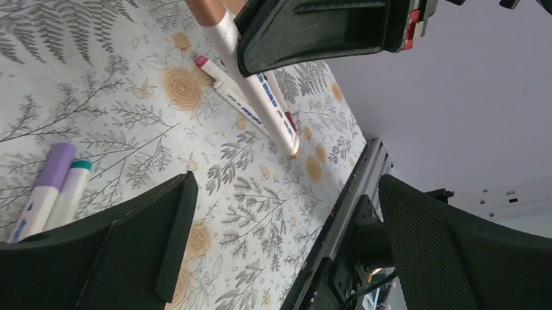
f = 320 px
- Does the purple marker appear on the left or right relative to the tool tip? Answer in a sentence.
- Aligning the TCP with the purple marker requires a shift to the left.
- How far forward of the tool tip is the purple marker, along the tool axis in inches? Answer in a sentence.
- To be level with the purple marker, the gripper must still advance 0.6 inches.
